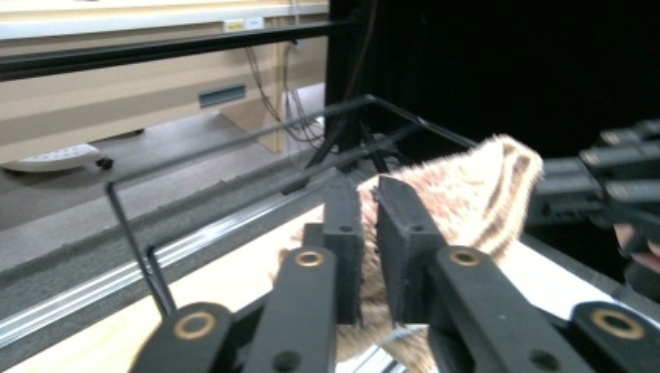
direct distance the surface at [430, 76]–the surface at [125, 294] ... 1.36 m.
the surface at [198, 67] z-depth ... 1.28 m.
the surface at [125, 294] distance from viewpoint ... 1.07 m.
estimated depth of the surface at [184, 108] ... 1.33 m.
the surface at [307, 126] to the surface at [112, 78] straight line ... 1.05 m.
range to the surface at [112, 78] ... 1.10 m.
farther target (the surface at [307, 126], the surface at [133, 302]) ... The surface at [307, 126].
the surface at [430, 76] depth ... 1.37 m.
